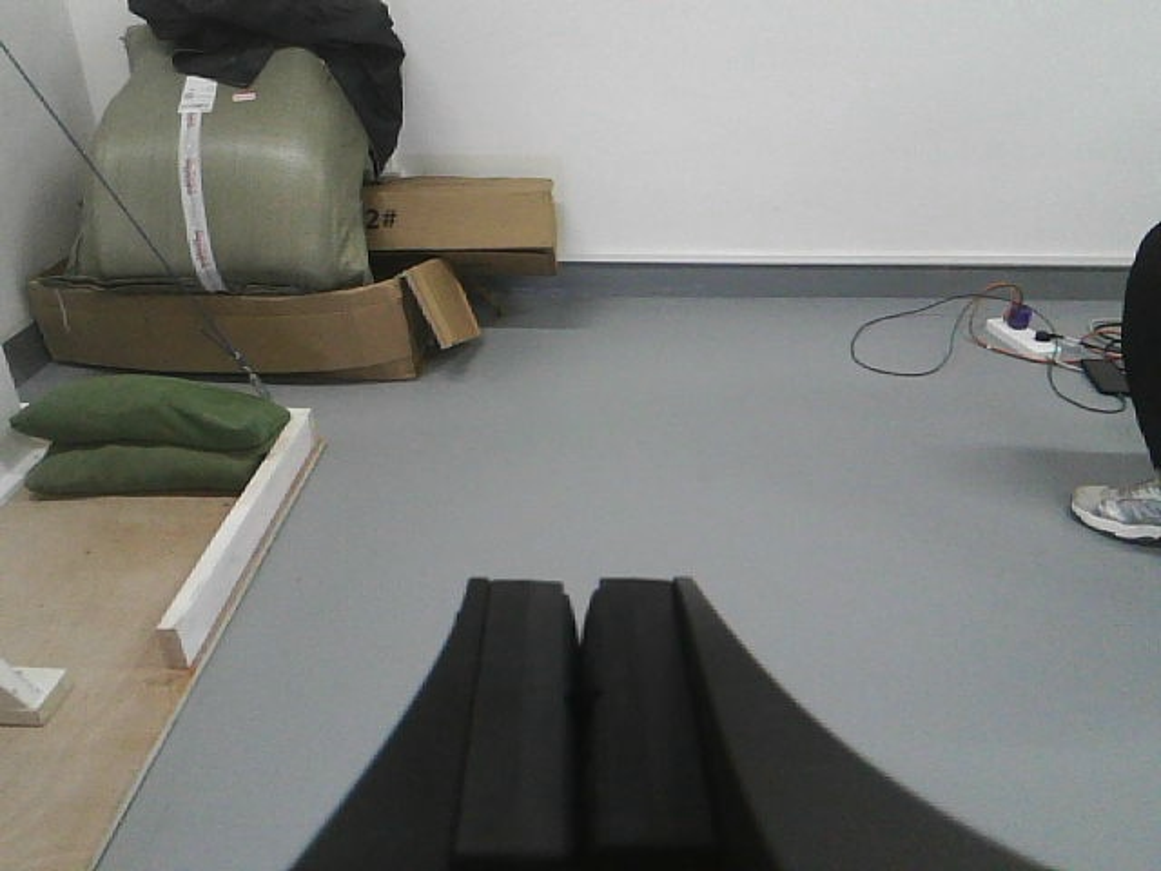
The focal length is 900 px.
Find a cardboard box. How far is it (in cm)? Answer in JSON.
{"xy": [372, 331], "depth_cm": 209.7}
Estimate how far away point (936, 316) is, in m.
2.52
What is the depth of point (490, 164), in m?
2.50
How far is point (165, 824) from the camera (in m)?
1.13
